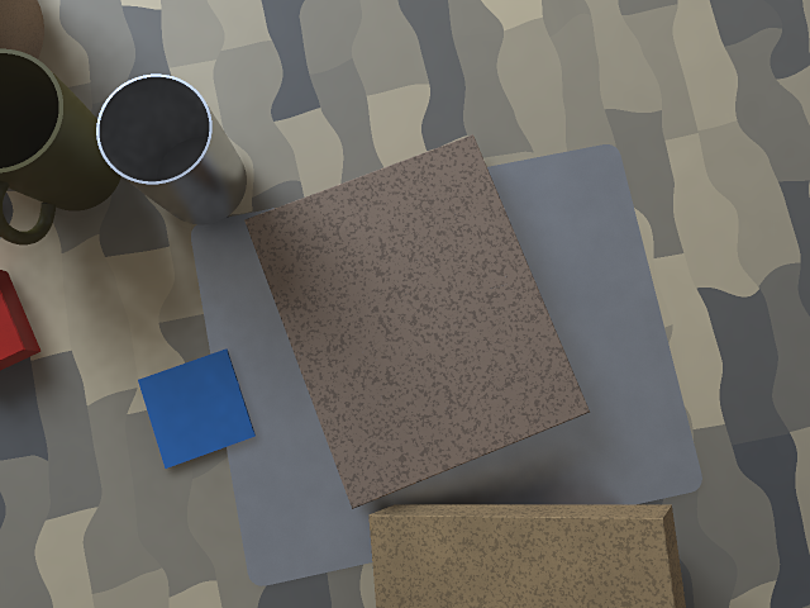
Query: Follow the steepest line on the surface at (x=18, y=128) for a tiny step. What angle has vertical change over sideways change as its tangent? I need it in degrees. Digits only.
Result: 86
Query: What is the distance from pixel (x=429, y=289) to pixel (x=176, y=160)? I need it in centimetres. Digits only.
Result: 23.0
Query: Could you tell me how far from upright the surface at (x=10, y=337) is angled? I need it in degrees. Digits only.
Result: 89
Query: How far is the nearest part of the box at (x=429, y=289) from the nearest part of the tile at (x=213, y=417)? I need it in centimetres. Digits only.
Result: 5.1
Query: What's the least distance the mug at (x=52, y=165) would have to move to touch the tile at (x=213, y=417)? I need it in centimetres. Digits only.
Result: 12.6
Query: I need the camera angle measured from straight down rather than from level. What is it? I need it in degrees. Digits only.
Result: 7
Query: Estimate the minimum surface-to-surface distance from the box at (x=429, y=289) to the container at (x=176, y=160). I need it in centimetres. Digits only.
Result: 2.0
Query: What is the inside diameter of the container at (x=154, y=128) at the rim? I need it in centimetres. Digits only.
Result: 7.1
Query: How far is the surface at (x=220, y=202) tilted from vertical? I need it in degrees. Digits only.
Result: 1
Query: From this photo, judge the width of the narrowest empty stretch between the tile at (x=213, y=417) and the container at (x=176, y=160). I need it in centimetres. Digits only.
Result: 10.2
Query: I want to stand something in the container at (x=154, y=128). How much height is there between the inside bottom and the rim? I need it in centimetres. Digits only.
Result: 10.4
